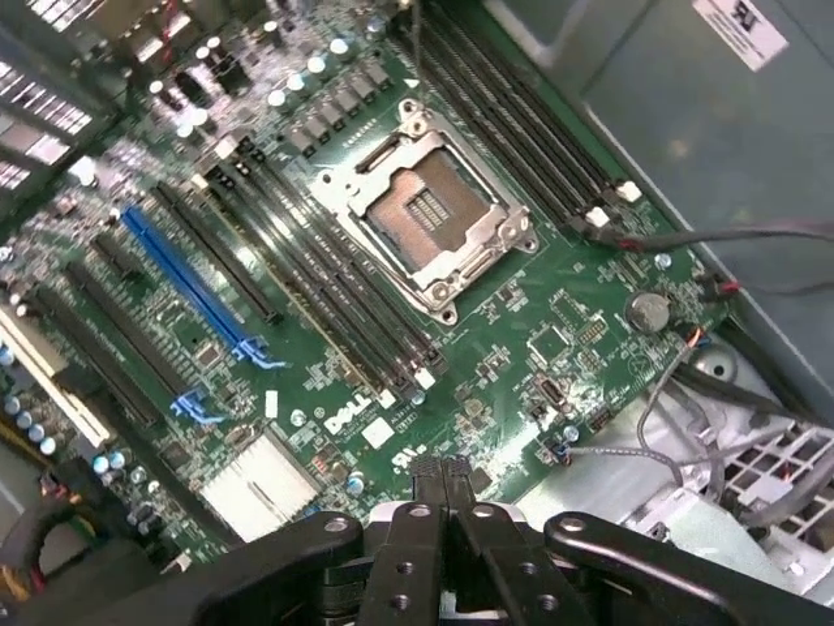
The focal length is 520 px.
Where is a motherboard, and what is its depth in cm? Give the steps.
Pixel: (310, 277)
Edges: (108, 488), (531, 65)
Span in the image = √((531 - 108)² + (488 - 65)²) = 598 px
Real span ≈ 31.0 cm
Depth = focal length · real span / span in the image = 520 · 31.0 / 598 = 27.0 cm
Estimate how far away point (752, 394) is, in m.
0.278
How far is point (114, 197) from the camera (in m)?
0.266
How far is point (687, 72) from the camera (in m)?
0.191
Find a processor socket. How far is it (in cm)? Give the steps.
Pixel: (424, 205)
Edges: (373, 149), (483, 272)
Span in the image = √((483 - 373)² + (272 - 149)²) = 165 px
Real span ≈ 8.4 cm
Depth = focal length · real span / span in the image = 520 · 8.4 / 165 = 26.5 cm
